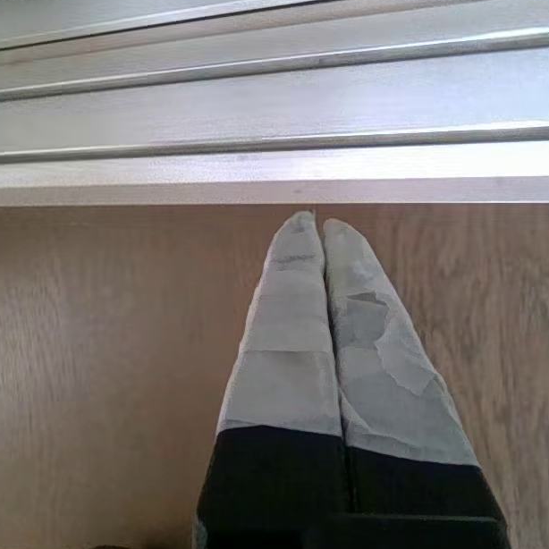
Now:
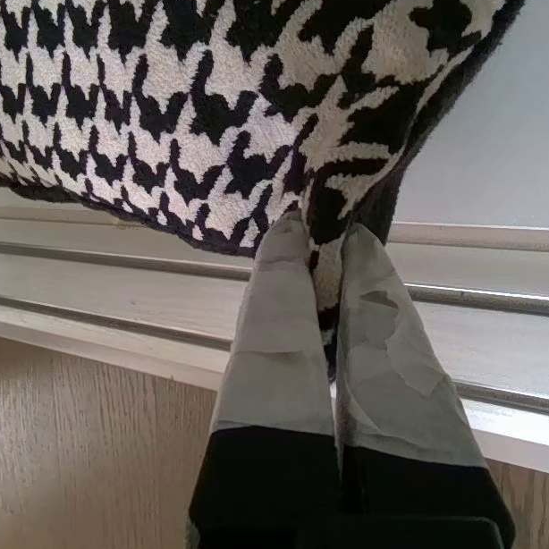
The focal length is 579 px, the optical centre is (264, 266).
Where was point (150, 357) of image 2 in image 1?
[47, 184]
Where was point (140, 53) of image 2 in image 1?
out of view
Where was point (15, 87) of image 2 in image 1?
out of view
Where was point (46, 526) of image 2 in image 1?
out of view
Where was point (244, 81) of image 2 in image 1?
out of view
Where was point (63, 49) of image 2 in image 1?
out of view
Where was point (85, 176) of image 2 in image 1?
out of view
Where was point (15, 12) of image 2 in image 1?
out of view
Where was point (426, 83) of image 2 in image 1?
out of view
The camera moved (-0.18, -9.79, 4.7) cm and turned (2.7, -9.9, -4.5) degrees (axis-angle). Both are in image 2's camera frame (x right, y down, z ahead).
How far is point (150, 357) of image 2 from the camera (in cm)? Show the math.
Match in image 1: (47, 184)
Lens distortion: small
With the camera's turn undone = (47, 184) rotated by (-2.7, 9.9, 4.5) degrees = (162, 203)
Parallax in y = 203 - 357 = -154 px
Pixels from centre = 203 - 266 = -63 px
Depth = (focal length × move down - pixels from centre × move ahead) / parallax = (579 × (-9.79) - (-63) × 4.7) / (-154) = (-5668.41 - (-296.1)) / (-154) = -5372.31 / (-154) = 34.9 cm
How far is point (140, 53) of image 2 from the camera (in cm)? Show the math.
Match in image 1: out of view, so can't triangulate
Depth ≈ 15.5 cm
